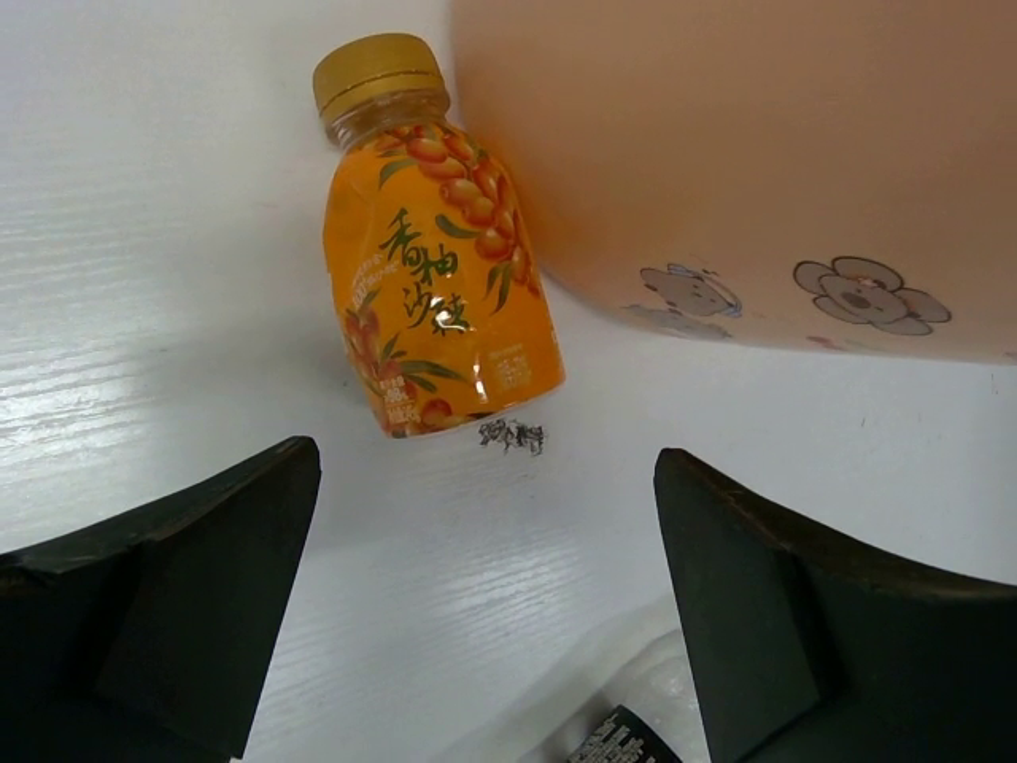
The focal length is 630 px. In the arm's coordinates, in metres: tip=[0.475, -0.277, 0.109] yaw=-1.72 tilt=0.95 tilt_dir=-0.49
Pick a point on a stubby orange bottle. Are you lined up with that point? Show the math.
Stubby orange bottle: at (437, 286)
Spot straight below the gripper: (438, 444)
Gap right in the image ≈ -0.004 m
Gap up in the image ≈ 0.044 m
Image right, in the arm's axes = (cos(yaw), sin(yaw)) = (cos(-1.72), sin(-1.72)) = (-0.149, -0.989)
Image up, in the arm's axes = (-sin(yaw), cos(yaw)) = (0.989, -0.149)
Move = gap right · image right + gap up · image up = -0.004 · (-0.149, -0.989) + 0.044 · (0.989, -0.149) = (0.044, -0.003) m
Target = tip + move = (0.475, -0.277) + (0.044, -0.003) = (0.519, -0.280) m
Length of the move = √(0.044² + (-0.003)²) = 0.044 m
Lined up (within 0.02 m)? 0.044 ≥ 0.02, so no
